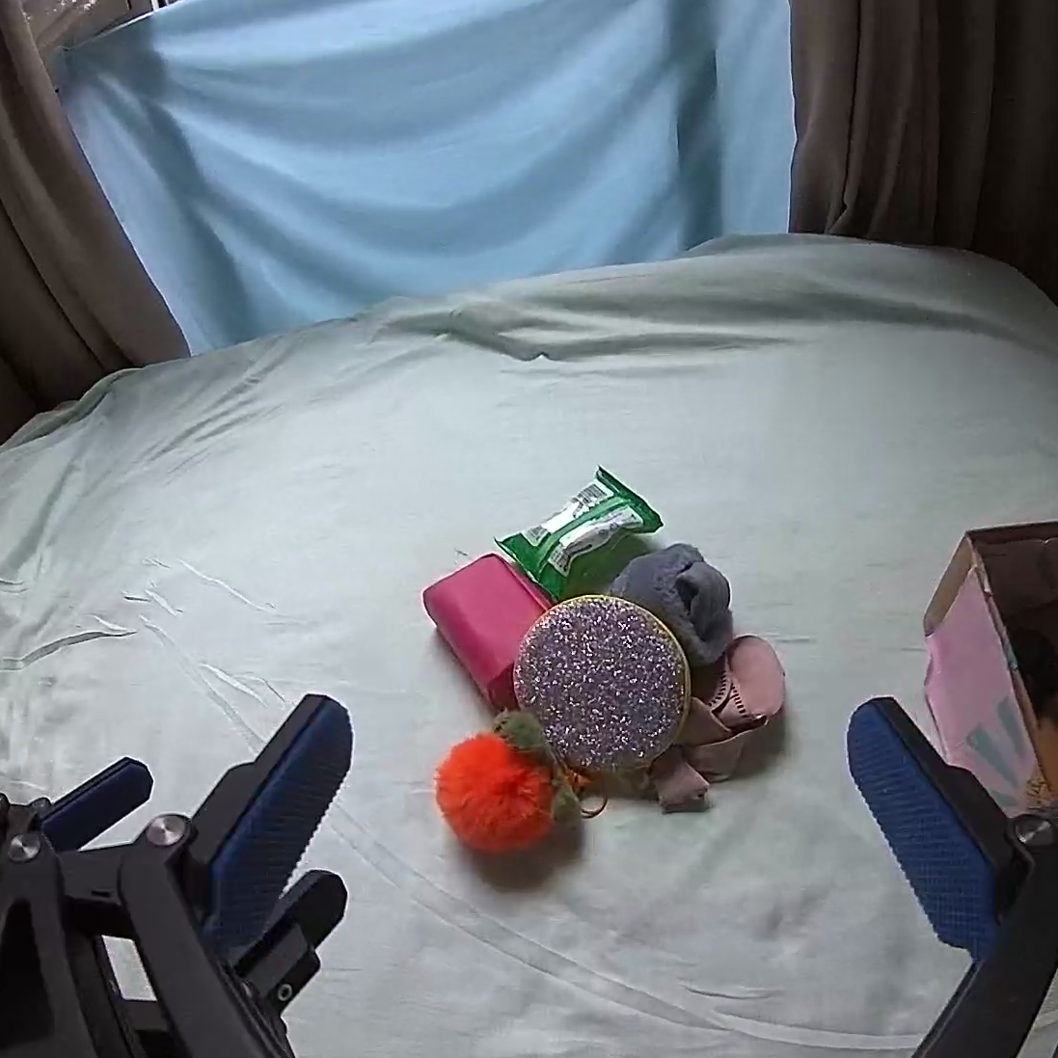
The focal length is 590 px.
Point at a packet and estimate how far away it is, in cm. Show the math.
Position in the image: (606, 509)
Edge pixels: (525, 572), (634, 493)
Apparent size = sqrt((634 - 525)**2 + (572 - 493)**2) = 135 px
Real size ~ 10.3 cm
Distance from the camera = focal length * real size / apparent size = 590 * 10.3 / 135 = 45.0 cm
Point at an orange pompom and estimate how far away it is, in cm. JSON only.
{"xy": [494, 793], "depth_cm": 29.7}
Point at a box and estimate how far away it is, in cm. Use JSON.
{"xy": [1056, 579], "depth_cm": 32.8}
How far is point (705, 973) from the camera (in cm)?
25.9
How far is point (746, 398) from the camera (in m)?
0.551
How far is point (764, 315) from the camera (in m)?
0.620
